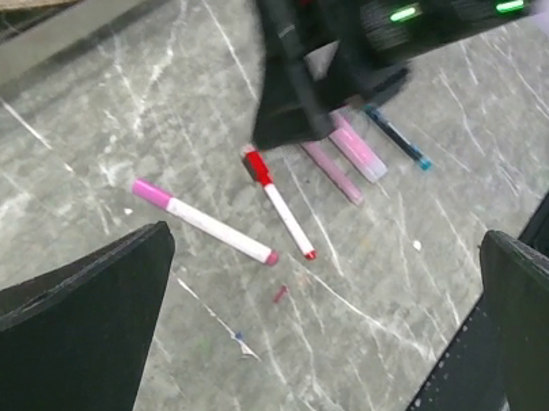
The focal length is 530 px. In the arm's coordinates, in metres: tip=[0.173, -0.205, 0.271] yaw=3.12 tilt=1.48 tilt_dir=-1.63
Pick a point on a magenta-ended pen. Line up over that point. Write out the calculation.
Magenta-ended pen: at (146, 190)
Where the gripper would land: (197, 405)
Error right in the picture ~ -0.065 m
Error up in the picture ~ 0.147 m
Picture right, in the arm's axes = (cos(yaw), sin(yaw)) = (cos(3.12), sin(3.12)) = (-1.000, 0.022)
Picture up, in the arm's axes = (-sin(yaw), cos(yaw)) = (-0.022, -1.000)
Move = error right * picture right + error up * picture up = -0.065 * (-1.000, 0.022) + 0.147 * (-0.022, -1.000) = (0.062, -0.148) m
Target = tip + move = (0.173, -0.205) + (0.062, -0.148) = (0.235, -0.353) m
Distance to move = sqrt(0.062**2 + (-0.148)**2) = 0.160 m
Lined up to begin with (within 0.02 m)? 0.160 >= 0.02, so no
